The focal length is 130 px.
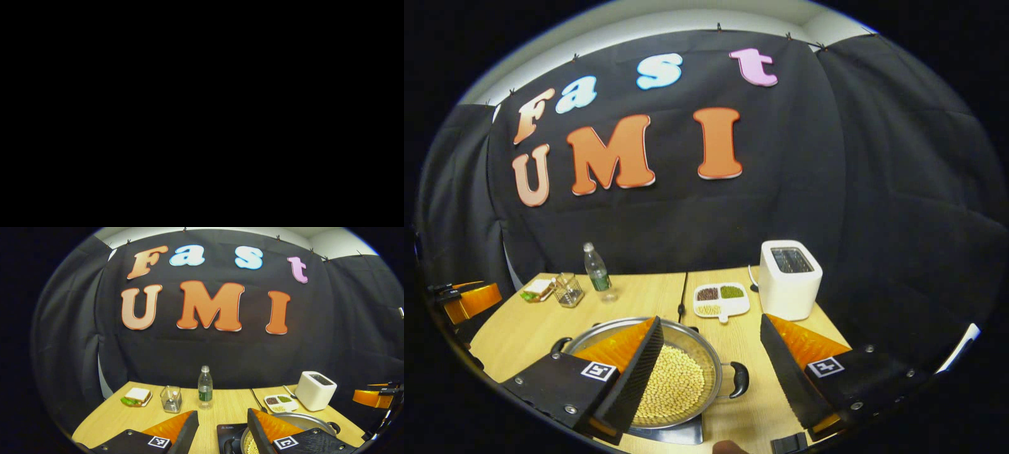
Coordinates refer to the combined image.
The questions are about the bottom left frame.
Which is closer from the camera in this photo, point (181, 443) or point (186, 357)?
point (181, 443)

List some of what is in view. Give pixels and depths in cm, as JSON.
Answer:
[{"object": "dark induction cooktop", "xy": [225, 433], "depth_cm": 29.3}]

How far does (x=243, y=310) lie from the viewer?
0.675 meters

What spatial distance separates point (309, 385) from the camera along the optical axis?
1.301ft

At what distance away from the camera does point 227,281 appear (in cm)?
64.8

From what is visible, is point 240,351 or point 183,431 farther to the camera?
point 240,351

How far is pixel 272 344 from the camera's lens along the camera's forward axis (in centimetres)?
69.4

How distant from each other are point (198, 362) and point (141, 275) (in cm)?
73.6

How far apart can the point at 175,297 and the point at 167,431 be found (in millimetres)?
717

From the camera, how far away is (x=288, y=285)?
616 millimetres

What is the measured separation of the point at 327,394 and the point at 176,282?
997 millimetres

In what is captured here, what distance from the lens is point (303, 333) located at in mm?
661

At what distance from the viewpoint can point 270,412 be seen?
0.408 metres

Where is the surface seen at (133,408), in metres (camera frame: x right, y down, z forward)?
(-0.328, 0.334, 0.456)

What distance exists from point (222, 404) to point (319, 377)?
50.5 cm

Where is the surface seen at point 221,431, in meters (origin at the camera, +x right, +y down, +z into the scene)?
(0.048, 0.318, 0.304)

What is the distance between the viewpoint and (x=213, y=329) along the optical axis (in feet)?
2.340

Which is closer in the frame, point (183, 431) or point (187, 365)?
point (183, 431)
